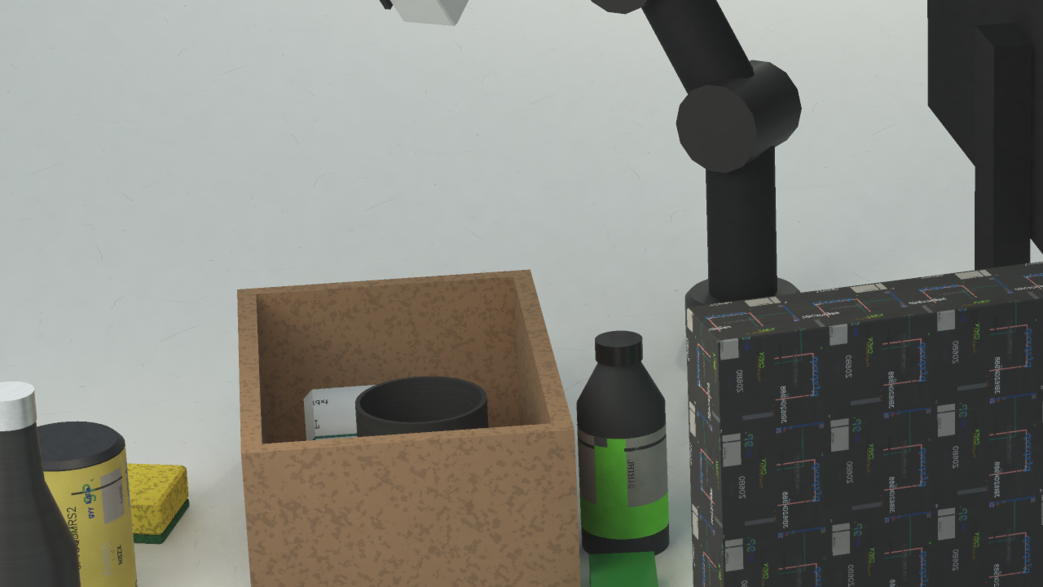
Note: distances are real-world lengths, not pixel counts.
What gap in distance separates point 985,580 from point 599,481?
41.0cm

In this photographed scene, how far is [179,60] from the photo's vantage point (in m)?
3.342

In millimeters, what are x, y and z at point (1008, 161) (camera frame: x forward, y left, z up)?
(2251, -320, 87)

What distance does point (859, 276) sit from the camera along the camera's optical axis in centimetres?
265.6

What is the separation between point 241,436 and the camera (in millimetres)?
2066

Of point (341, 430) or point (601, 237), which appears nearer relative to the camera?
point (341, 430)

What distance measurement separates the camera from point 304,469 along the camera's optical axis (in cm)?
204.7

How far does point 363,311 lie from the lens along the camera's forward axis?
232.2cm

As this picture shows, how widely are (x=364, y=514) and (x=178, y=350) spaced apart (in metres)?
0.538

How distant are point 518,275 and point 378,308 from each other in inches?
3.85

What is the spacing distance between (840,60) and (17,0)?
2.981 feet

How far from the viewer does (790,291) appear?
8.286ft

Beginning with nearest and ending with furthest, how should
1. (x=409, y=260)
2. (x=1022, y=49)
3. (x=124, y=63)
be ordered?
(x=1022, y=49)
(x=409, y=260)
(x=124, y=63)

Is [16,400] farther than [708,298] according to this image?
No

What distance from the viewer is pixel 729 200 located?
2.483 m

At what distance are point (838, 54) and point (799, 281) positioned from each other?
65.6 centimetres

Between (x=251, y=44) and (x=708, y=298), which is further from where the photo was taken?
(x=251, y=44)

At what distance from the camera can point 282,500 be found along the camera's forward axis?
2.052 meters

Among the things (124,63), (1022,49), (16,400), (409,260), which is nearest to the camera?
(16,400)

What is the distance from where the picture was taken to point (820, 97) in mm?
3127

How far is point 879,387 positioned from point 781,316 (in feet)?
0.203

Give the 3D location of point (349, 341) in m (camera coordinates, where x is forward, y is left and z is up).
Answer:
(2.328, 0.117, -0.032)

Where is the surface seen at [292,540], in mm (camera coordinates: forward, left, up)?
(2062, 138, -149)
